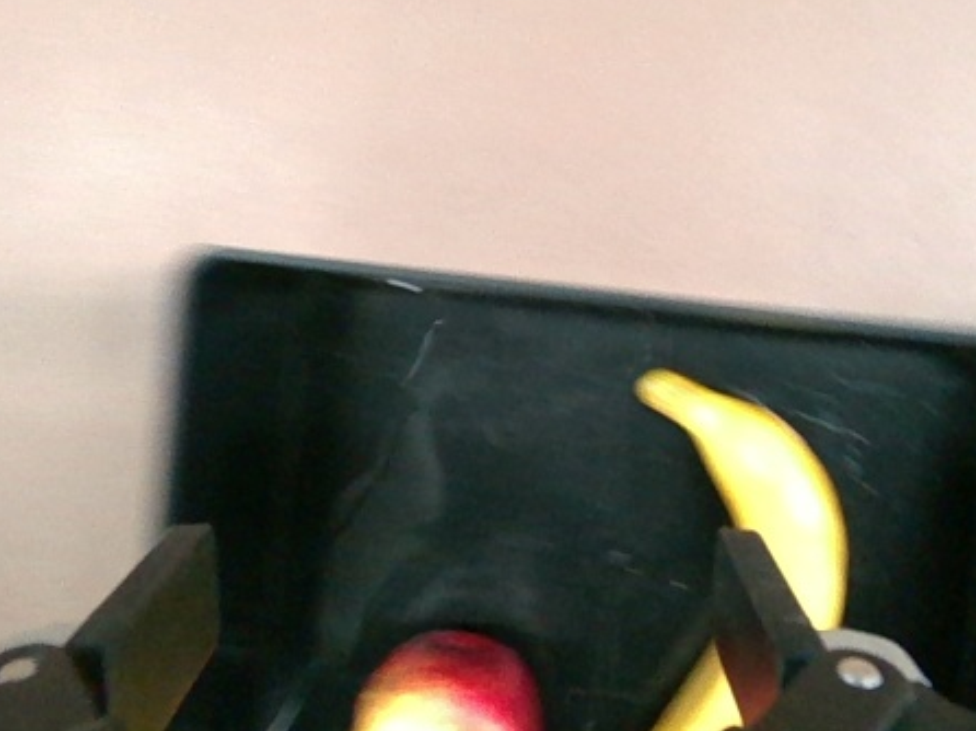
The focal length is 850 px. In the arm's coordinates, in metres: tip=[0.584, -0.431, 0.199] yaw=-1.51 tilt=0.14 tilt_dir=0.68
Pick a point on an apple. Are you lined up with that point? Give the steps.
Apple: pixel (451, 703)
Where the gripper would land: (535, 409)
Error right in the image ≈ -0.029 m
Error up in the image ≈ -0.098 m
Image right, in the arm's axes = (cos(yaw), sin(yaw)) = (cos(-1.51), sin(-1.51)) = (0.061, -0.998)
Image up, in the arm's axes = (-sin(yaw), cos(yaw)) = (0.998, 0.061)
Move = error right × image right + error up × image up = -0.029 × (0.061, -0.998) + (-0.098) × (0.998, 0.061) = (-0.100, 0.023) m
Goal = tip + move = (0.584, -0.431) + (-0.100, 0.023) = (0.484, -0.408) m
Length of the move = √((-0.100)² + 0.023²) = 0.103 m
Lined up (within 0.02 m)? 0.103 ≥ 0.02, so no
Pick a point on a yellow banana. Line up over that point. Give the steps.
Yellow banana: pixel (777, 491)
Where the gripper would land: (535, 409)
Error right in the image ≈ 0.095 m
Error up in the image ≈ -0.028 m
Image right, in the arm's axes = (cos(yaw), sin(yaw)) = (cos(-1.51), sin(-1.51)) = (0.061, -0.998)
Image up, in the arm's axes = (-sin(yaw), cos(yaw)) = (0.998, 0.061)
Move = error right × image right + error up × image up = 0.095 × (0.061, -0.998) + (-0.028) × (0.998, 0.061) = (-0.022, -0.097) m
Goal = tip + move = (0.584, -0.431) + (-0.022, -0.097) = (0.562, -0.528) m
Length of the move = √((-0.022)² + (-0.097)²) = 0.099 m
Lined up already (within 0.02 m)? 0.099 ≥ 0.02, so no
